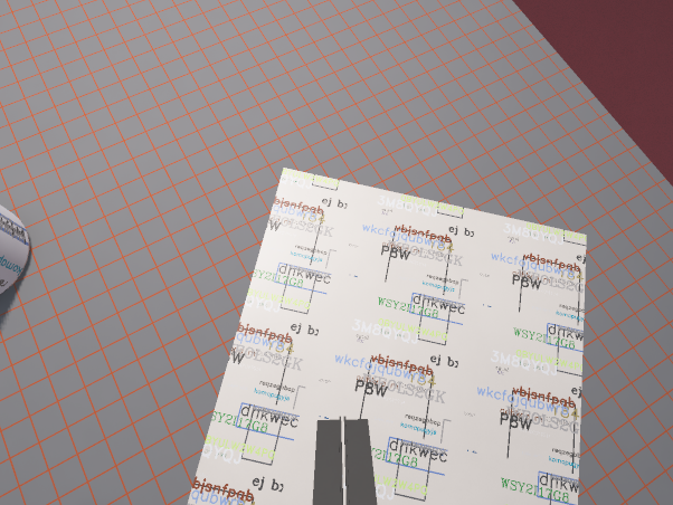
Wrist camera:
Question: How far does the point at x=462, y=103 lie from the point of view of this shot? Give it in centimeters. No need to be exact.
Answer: 34 cm

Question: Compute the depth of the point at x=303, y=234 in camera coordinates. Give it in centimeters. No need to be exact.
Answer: 30 cm

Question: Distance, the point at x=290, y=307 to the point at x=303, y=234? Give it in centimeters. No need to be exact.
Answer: 5 cm

